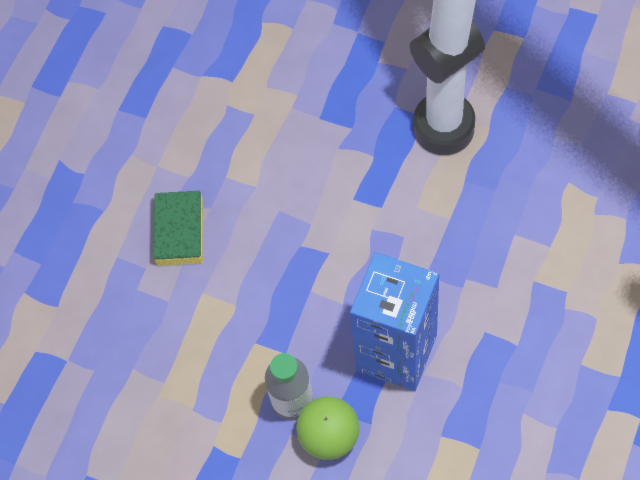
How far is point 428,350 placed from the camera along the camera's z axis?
166.5 centimetres

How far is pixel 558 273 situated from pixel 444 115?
23.9cm

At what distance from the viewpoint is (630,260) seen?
1726 mm

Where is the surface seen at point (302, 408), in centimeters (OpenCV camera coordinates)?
(-2.0, 19.6, 164.0)

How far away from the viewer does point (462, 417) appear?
1658 millimetres

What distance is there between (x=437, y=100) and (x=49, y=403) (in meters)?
0.593

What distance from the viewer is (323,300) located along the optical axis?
1.729m

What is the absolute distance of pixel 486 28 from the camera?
6.152ft

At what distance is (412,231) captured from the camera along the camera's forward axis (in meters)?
1.760

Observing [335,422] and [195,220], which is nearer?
[335,422]

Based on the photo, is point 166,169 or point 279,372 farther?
point 166,169

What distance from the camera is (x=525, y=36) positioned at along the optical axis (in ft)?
6.123

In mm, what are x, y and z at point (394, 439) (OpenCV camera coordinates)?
(87, 234, 1652)

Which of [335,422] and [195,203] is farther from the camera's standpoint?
[195,203]

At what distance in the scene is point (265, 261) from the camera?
1756mm

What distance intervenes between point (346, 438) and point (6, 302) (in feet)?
1.546

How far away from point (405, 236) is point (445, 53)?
0.262 metres
